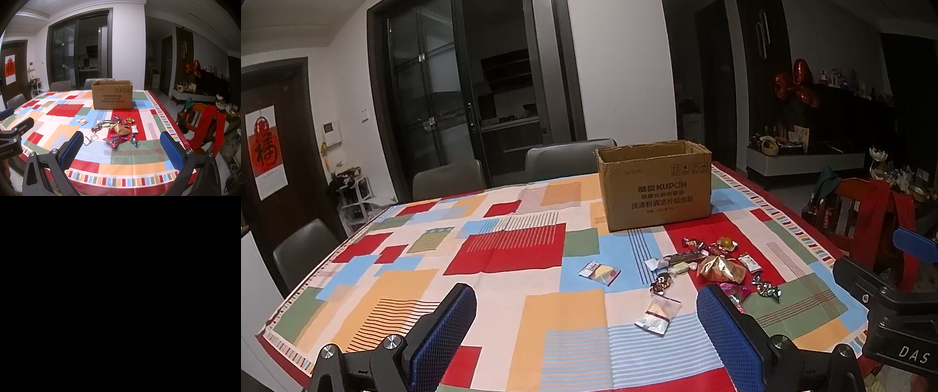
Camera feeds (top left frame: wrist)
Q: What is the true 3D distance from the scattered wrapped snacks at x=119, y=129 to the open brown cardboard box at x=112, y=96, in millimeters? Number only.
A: 231
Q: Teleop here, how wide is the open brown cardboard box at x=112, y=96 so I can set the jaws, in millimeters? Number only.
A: 233
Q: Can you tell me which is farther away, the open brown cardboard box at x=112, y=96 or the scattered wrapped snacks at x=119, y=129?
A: open brown cardboard box
